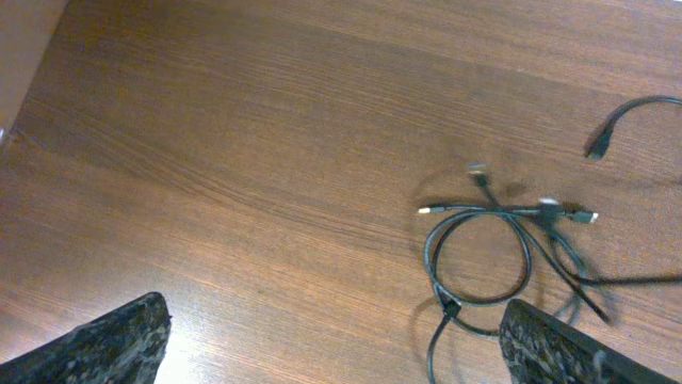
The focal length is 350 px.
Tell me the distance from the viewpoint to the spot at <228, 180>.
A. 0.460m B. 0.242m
A
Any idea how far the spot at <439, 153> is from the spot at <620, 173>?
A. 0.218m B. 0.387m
A
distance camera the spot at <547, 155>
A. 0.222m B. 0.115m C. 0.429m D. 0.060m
C
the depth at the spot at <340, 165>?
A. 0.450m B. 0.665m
A
